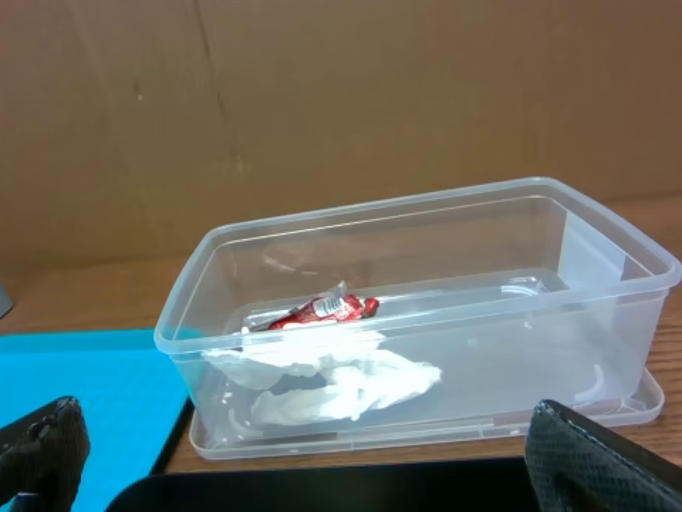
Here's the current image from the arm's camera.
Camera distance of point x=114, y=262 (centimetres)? ~66.6 cm.
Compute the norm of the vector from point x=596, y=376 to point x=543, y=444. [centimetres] ~23.7 cm.
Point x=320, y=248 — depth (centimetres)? ~43.7 cm.
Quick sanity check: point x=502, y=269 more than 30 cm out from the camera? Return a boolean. True
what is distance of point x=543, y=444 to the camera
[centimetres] ~9.2 cm.
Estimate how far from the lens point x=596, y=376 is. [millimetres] ~295 mm.
